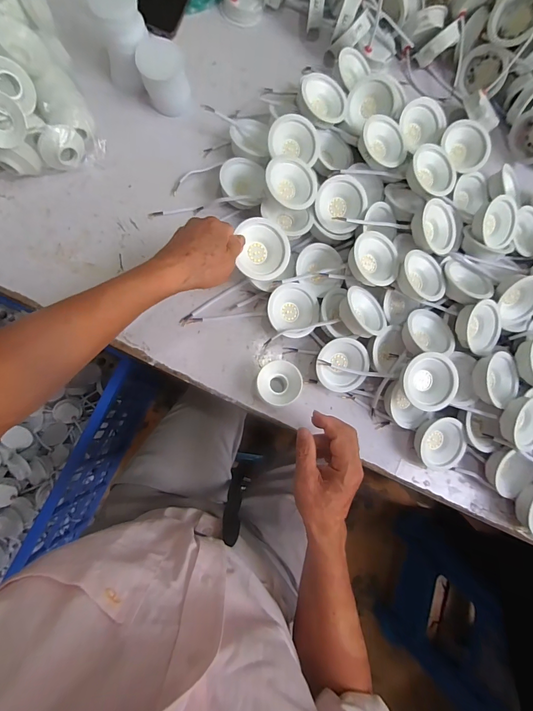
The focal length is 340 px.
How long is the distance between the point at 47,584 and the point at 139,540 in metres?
0.110

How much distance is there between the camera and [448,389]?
423mm

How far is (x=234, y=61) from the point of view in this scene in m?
0.555

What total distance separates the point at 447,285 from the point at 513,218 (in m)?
0.152

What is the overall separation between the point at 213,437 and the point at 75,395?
633 mm

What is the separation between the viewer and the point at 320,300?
1.503 feet

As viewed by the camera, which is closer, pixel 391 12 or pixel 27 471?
pixel 391 12

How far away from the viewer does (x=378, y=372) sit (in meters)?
0.451

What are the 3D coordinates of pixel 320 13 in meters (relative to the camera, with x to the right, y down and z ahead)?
(0.081, -0.510, 0.521)

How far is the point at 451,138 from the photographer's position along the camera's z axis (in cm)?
48.9

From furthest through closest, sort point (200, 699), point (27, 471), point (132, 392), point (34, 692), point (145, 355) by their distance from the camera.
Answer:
point (132, 392)
point (27, 471)
point (145, 355)
point (200, 699)
point (34, 692)

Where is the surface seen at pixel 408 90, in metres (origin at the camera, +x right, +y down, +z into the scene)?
(0.229, -0.427, 0.562)

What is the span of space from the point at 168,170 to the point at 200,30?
251mm

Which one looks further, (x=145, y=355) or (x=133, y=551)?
(x=145, y=355)

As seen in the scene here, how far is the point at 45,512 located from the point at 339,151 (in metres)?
0.890

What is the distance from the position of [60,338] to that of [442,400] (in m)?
0.421

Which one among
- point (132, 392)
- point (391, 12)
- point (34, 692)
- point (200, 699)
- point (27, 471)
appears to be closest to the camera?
point (34, 692)

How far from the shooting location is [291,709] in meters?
0.238

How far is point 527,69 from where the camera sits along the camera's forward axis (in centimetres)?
51.3

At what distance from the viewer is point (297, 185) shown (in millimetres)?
465

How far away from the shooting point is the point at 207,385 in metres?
0.462

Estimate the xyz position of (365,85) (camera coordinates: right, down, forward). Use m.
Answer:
(0.139, -0.379, 0.490)

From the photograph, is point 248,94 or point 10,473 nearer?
point 248,94
